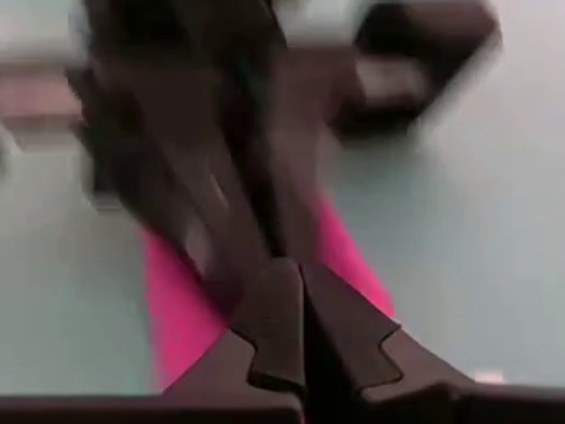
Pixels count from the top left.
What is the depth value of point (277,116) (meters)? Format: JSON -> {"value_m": 0.177}
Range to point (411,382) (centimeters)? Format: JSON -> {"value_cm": 6.2}
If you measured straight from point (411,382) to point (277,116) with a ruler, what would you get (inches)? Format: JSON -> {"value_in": 5.0}
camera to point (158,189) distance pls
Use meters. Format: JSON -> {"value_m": 0.163}
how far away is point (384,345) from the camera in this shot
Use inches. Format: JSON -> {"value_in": 2.8}
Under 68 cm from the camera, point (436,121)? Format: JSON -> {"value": true}
